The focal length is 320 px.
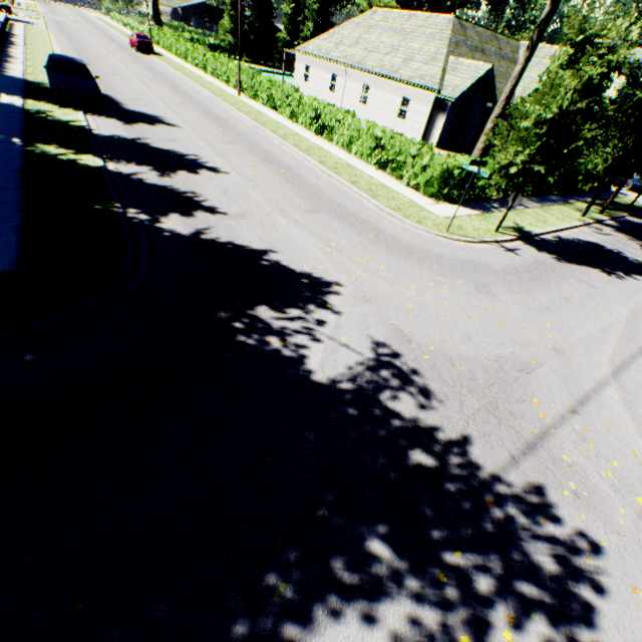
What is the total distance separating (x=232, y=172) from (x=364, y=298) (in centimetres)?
868

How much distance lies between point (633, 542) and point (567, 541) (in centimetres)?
107

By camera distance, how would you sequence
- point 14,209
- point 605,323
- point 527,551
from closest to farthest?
point 527,551
point 14,209
point 605,323

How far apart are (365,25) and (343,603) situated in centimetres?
4099

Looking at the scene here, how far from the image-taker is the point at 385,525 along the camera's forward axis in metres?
4.11

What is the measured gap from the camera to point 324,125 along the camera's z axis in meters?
20.6

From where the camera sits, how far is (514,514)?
4512 millimetres

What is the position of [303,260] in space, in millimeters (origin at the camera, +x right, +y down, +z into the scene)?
(-473, -1635, 8648)

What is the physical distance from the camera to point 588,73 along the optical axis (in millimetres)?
8797

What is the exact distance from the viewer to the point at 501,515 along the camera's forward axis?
446 cm

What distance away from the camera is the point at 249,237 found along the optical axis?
9102 mm

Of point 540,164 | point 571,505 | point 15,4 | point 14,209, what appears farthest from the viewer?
point 15,4

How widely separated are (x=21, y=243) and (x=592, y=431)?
12.1 metres

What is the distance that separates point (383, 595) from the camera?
3.56 meters

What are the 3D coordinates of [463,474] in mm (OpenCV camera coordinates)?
(2147, 2312, 4820)

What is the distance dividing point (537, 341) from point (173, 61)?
4510 centimetres

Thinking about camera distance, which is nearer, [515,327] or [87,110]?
[515,327]

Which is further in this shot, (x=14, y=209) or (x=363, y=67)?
(x=363, y=67)

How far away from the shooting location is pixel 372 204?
1299 cm

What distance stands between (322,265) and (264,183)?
596 centimetres

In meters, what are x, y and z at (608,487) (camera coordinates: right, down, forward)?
(4.57, 2.64, 5.11)

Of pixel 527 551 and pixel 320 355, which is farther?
pixel 320 355

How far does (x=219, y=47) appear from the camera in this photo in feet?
169
